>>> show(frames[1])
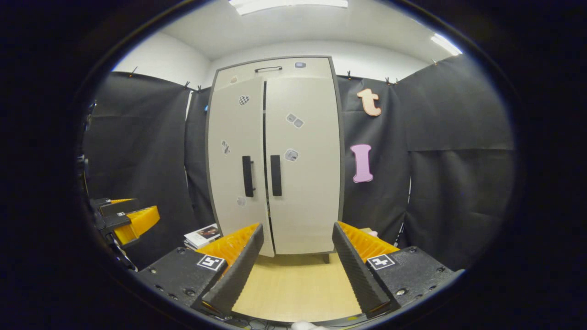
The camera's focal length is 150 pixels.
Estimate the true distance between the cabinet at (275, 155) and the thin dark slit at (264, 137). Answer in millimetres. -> 78
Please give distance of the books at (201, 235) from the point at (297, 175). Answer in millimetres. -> 639
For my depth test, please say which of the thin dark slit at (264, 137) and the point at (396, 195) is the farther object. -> point at (396, 195)
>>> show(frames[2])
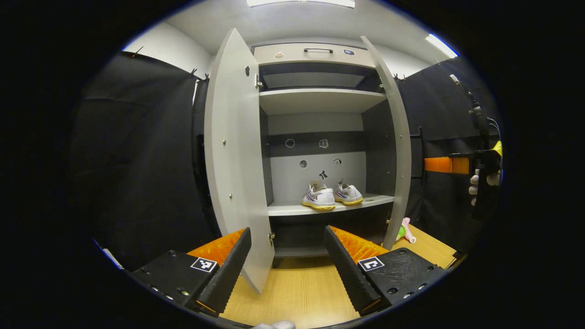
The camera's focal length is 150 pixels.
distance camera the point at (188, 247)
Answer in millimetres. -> 665
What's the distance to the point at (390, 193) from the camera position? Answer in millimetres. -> 464
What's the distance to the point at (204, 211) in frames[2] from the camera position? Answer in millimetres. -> 887
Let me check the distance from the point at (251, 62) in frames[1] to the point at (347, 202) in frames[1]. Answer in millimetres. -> 1189
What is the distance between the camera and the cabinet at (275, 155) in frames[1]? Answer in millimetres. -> 456
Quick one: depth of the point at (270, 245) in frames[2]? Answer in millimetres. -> 420
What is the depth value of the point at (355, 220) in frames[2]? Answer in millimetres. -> 652
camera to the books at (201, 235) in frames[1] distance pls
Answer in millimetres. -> 587
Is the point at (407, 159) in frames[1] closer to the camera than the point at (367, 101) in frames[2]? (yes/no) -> no
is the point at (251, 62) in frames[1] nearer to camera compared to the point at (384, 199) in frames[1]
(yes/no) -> yes
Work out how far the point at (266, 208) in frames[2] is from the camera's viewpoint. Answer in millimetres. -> 452
